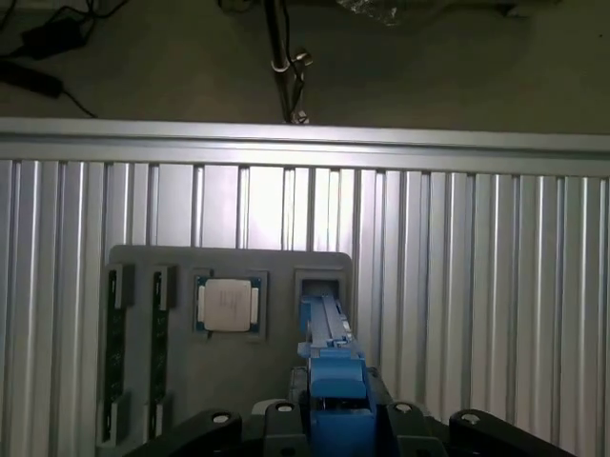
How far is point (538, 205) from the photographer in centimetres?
33.0

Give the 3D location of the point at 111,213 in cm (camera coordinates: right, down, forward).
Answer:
(-16.8, -1.7, 32.4)

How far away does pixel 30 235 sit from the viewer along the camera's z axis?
0.32m

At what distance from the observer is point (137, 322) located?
1.021 feet

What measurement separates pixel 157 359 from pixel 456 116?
45.50 inches

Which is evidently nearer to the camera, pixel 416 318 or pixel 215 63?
pixel 416 318

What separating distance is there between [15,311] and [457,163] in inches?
15.94

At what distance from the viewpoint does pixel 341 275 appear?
310 mm

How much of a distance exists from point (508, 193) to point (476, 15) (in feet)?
3.79

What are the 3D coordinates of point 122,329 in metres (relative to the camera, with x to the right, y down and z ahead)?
(-0.150, 0.080, 0.308)

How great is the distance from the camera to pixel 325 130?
328 mm

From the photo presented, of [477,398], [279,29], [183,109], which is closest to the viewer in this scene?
[477,398]

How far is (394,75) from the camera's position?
1.17m

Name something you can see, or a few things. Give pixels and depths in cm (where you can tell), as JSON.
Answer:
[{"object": "small square silver chip", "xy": [229, 306], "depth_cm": 30.0}, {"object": "matte grey moulded tray", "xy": [276, 270], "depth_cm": 31.5}, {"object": "ribbed aluminium worktop", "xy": [477, 285], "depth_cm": 32.7}, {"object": "disk", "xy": [329, 358]}]

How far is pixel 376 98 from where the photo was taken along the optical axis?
1.17m

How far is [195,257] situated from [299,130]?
0.461 ft

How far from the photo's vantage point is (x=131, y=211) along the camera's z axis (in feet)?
1.07

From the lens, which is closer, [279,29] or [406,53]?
[279,29]
